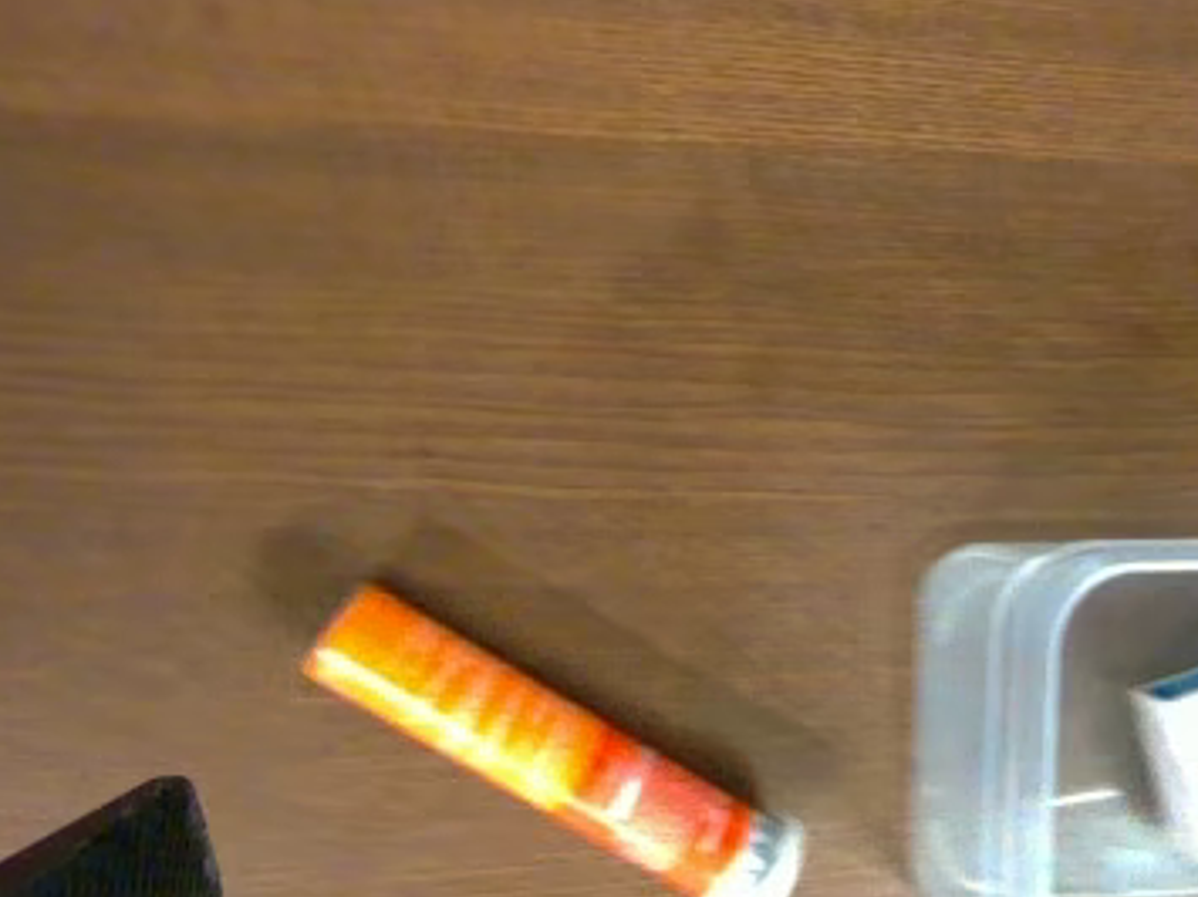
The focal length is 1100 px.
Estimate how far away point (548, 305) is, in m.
0.317
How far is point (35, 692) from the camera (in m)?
0.292
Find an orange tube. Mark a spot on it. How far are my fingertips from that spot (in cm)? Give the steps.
Where the fingertips would meet: at (740, 835), depth ≈ 9.5 cm
Orange tube: at (393, 662), depth ≈ 28.7 cm
Ahead = object depth − fingertip depth = 28.7 − 9.5 = 19.2 cm
Right of the fingertips ≈ -9.3 cm
Down from the fingertips ≈ 2.3 cm
Total distance = √(ahead² + right² + down²) = √(19.2² + (-9.3)² + 2.3²) = 21.5 cm
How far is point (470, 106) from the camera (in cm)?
31.4
